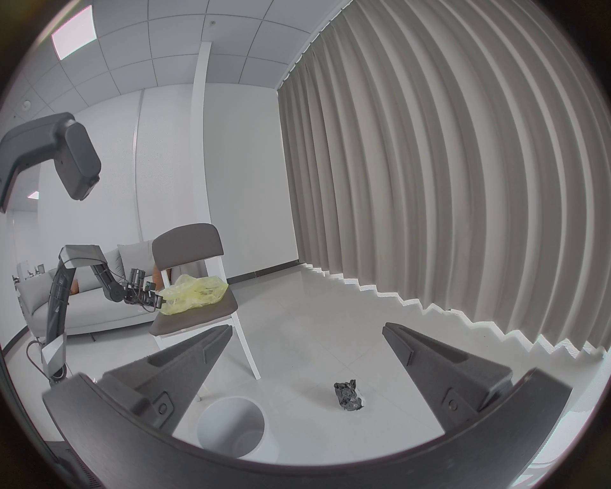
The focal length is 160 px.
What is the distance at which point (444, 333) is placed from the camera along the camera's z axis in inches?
28.36

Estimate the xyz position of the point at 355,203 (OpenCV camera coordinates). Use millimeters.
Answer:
(441, -358, 1387)

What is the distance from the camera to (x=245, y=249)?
7.243 ft

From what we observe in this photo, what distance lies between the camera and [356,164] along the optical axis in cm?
130.8

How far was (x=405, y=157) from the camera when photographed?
3.038 ft

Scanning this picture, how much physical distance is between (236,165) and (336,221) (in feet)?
5.103

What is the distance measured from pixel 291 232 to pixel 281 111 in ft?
6.439

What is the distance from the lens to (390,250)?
1.227 m

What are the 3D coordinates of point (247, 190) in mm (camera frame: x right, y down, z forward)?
(-802, -747, 2153)

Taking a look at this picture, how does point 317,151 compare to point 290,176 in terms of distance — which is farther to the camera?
point 290,176

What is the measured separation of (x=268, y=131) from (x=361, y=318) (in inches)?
106.06

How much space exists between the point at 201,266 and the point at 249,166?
5.081 feet

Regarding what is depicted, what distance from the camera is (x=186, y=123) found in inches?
60.65

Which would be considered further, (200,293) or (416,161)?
(416,161)

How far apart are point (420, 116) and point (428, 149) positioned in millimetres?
234

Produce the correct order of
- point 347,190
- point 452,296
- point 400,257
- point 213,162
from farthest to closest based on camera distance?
point 213,162 > point 347,190 > point 400,257 > point 452,296

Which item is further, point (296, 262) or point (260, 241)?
point (296, 262)

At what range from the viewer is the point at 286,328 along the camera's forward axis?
1.108 meters

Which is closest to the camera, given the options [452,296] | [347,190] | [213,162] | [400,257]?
[452,296]

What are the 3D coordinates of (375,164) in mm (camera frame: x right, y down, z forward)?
(547, -621, 1152)

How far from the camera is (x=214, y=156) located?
188.7cm

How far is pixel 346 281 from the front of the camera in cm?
173.1

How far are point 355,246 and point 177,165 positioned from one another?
230.2 cm
